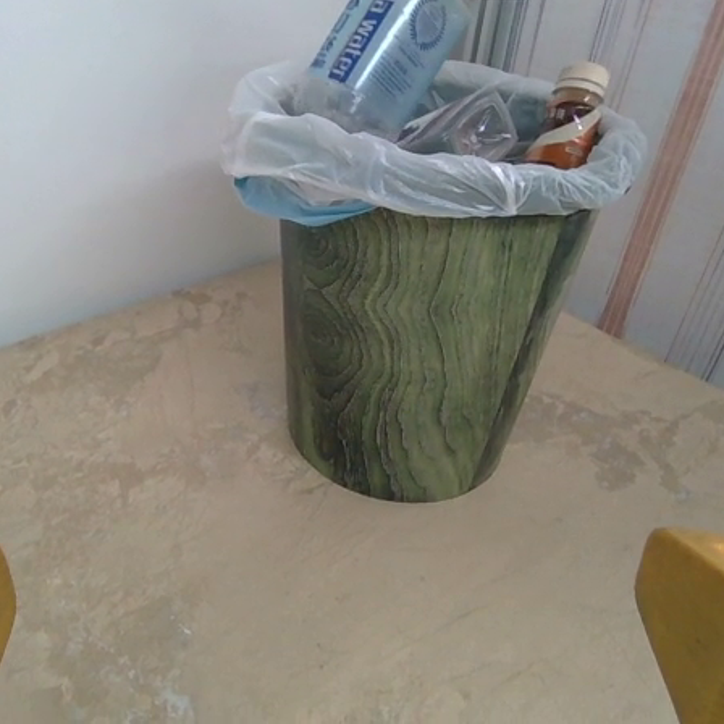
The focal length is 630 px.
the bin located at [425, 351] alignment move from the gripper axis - right: 2.6 in, down: 4.3 in
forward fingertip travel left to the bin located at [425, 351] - 10.8 in
